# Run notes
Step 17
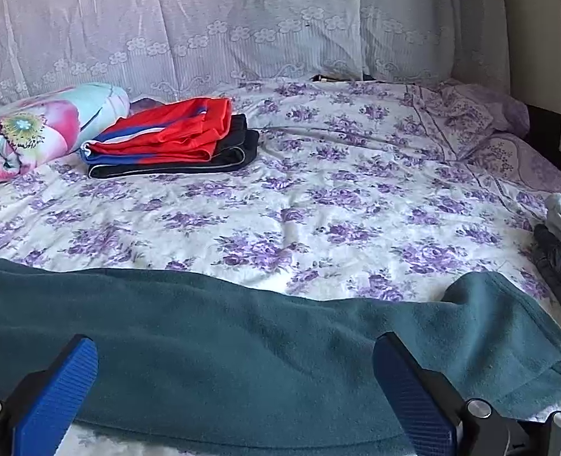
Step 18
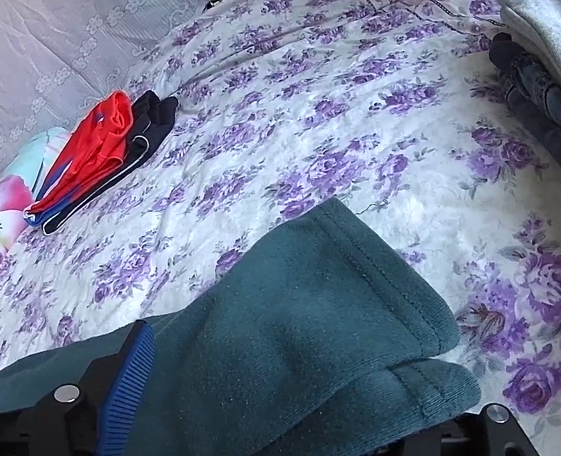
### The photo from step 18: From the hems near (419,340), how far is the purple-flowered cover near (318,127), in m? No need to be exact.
approximately 0.20 m

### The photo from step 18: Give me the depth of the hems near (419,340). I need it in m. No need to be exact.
approximately 0.09 m

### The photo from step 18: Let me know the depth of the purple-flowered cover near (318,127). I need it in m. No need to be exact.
approximately 0.26 m

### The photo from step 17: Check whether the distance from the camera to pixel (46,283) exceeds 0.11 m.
yes

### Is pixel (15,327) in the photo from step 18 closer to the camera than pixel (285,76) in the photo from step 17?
yes

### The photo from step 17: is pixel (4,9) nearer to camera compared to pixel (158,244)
no

